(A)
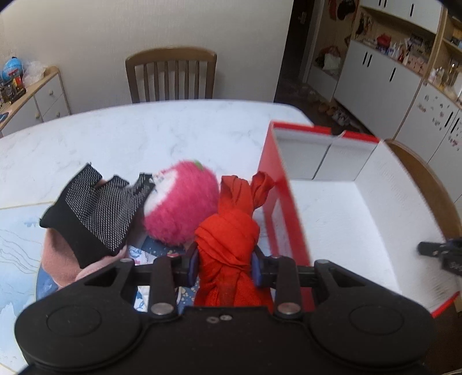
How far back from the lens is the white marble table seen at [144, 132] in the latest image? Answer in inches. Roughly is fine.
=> 17 inches
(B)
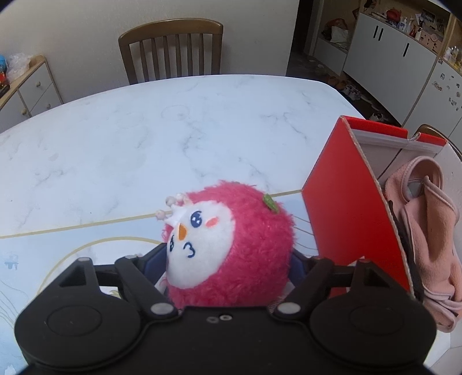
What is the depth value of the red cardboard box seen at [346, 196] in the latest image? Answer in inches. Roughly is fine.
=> 6 inches
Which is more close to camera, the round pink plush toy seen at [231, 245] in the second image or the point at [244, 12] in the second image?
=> The round pink plush toy seen at [231, 245] in the second image
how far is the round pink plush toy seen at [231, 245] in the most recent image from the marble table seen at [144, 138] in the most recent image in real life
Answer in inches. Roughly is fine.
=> 9 inches
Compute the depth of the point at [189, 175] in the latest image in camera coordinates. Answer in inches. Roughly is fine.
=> 9 inches
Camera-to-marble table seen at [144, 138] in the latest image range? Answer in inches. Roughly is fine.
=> 11 inches
